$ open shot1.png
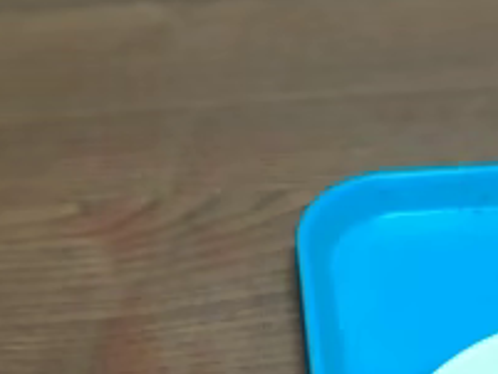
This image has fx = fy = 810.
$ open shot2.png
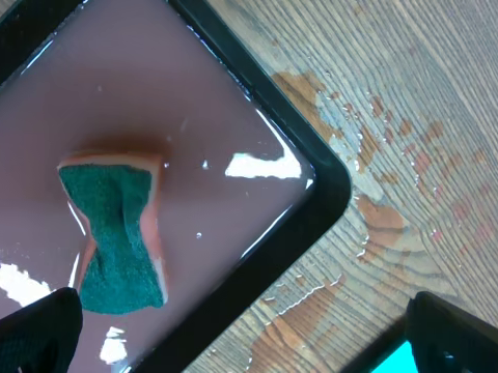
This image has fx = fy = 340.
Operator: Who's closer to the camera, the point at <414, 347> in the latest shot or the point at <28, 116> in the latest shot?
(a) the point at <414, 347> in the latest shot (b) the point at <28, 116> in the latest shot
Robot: a
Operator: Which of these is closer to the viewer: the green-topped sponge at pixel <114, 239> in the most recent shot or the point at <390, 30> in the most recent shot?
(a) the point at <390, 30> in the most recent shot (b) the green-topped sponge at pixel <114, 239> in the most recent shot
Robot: b
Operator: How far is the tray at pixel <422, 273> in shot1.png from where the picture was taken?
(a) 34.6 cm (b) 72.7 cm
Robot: a
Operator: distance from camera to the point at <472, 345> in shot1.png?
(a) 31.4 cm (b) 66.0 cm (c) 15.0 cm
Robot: a
